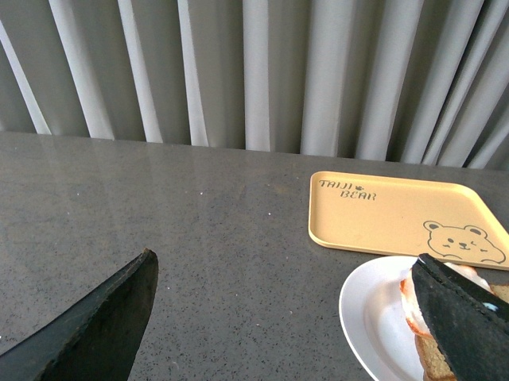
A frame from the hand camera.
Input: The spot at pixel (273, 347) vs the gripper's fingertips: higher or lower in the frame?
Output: Lower
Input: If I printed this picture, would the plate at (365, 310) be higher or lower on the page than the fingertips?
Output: Lower
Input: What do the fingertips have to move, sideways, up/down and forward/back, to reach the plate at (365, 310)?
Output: Right by 11.7 cm, down by 22.4 cm and forward by 16.7 cm
